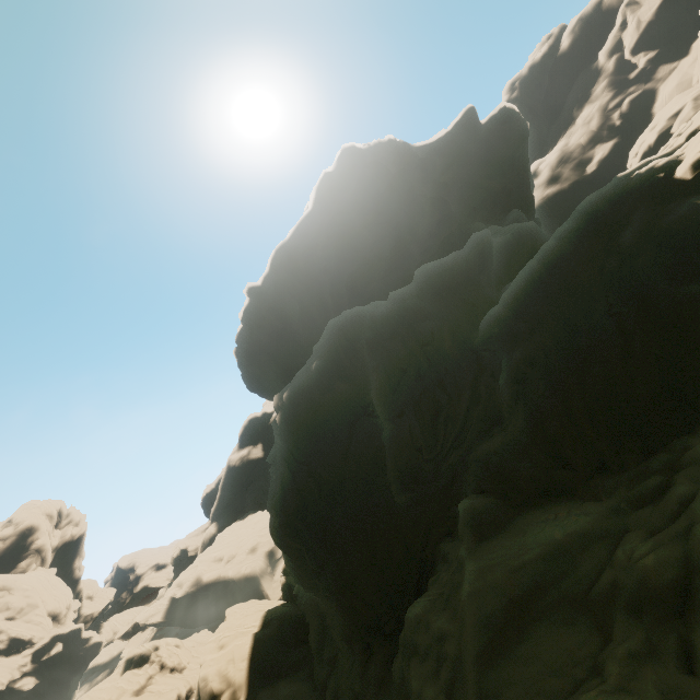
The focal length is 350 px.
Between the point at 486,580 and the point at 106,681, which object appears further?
the point at 106,681

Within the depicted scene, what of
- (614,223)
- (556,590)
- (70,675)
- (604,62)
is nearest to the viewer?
(556,590)

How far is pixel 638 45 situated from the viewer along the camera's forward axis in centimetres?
6150

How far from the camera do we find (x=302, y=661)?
89.9 ft

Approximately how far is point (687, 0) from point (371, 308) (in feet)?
261

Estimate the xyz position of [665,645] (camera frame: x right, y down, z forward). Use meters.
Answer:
(7.39, 6.93, 8.20)

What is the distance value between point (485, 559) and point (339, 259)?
30.0 m

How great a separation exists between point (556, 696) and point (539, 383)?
10304 mm

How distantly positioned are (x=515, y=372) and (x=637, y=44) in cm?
8295

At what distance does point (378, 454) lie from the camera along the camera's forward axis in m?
20.6

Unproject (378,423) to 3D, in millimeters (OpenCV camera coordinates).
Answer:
(1769, 4505, 21359)

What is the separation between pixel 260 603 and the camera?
121ft

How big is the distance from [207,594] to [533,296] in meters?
86.6

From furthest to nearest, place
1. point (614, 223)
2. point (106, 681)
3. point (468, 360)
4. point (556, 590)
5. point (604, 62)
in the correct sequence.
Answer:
1. point (604, 62)
2. point (106, 681)
3. point (468, 360)
4. point (614, 223)
5. point (556, 590)

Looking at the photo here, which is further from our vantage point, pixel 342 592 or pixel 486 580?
pixel 342 592

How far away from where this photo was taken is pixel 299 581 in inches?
944

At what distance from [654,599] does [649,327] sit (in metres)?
9.67

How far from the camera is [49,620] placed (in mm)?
67312

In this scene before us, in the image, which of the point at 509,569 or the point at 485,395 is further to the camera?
the point at 485,395

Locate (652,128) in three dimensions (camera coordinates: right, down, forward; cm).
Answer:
(4747, -3477, 5494)

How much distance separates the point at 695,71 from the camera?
52.4m

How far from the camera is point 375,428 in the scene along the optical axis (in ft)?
70.5

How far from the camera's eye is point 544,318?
16.3 m
